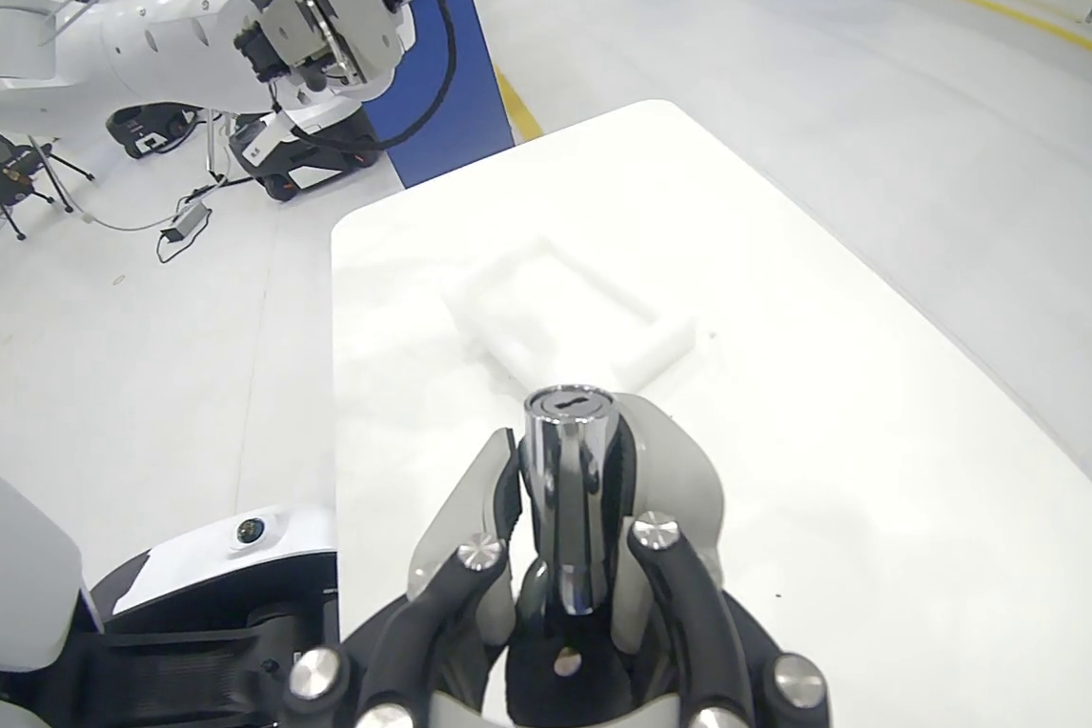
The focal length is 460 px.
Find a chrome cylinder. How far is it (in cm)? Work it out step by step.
Pixel: (568, 422)
Edges: (566, 612), (571, 386)
Span in pixels = √((571 − 566)² + (612 − 386)²) = 226 px
Actual span ≈ 5.6 cm
Distance = focal length × actual span / span in pixels = 460 × 5.6 / 226 = 11.4 cm
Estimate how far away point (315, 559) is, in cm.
78.2
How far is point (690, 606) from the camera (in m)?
0.077
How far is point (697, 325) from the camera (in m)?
0.473
